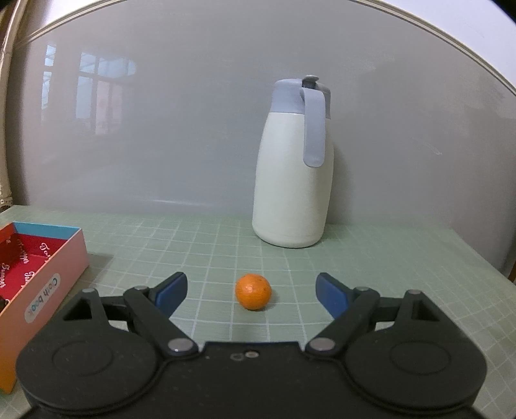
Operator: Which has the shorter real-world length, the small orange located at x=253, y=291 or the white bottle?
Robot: small orange
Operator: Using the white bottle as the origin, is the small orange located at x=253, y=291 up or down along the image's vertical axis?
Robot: down
